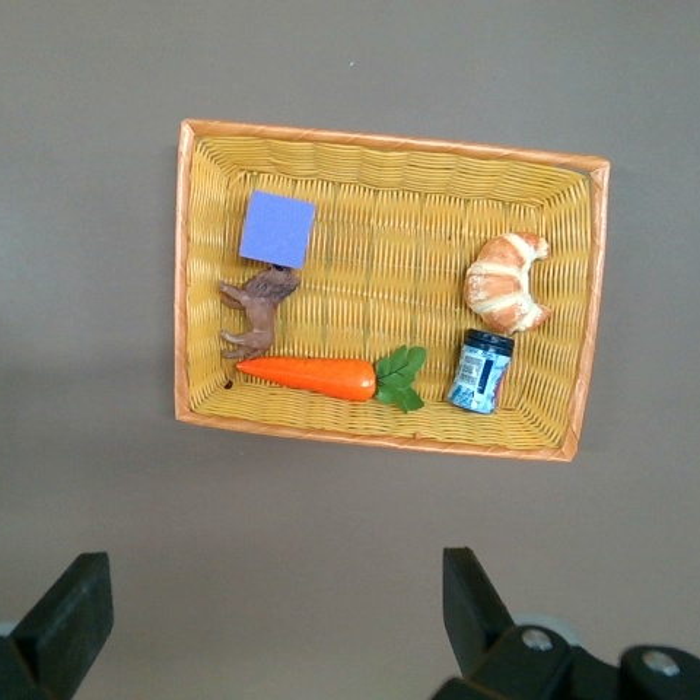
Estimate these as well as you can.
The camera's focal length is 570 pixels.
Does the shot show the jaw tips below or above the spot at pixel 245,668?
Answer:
Above
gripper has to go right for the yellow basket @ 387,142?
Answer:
Yes
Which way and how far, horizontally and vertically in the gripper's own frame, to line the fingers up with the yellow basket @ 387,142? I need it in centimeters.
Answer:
8 cm to the right / 21 cm up
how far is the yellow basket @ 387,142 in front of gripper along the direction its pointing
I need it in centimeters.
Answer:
36 cm
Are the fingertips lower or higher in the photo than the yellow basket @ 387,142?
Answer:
Lower
